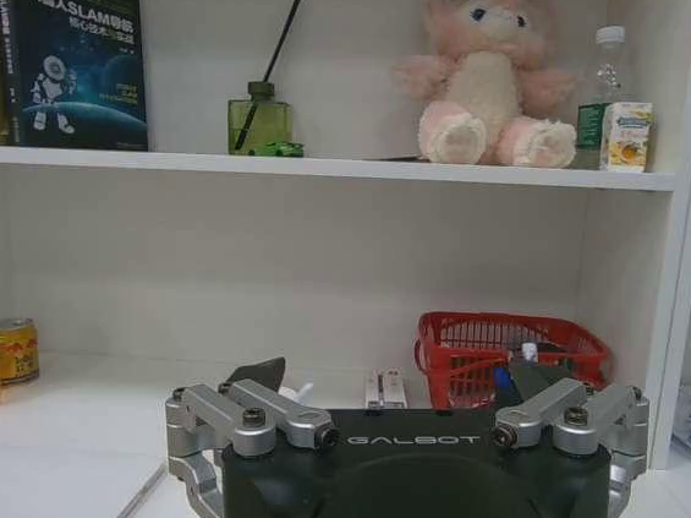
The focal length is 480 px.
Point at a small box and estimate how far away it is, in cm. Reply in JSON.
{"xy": [629, 120], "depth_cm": 54.4}
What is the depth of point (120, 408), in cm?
66.0
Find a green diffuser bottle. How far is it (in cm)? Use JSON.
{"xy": [262, 118], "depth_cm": 72.1}
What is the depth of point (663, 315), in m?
0.538
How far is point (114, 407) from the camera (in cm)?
66.3
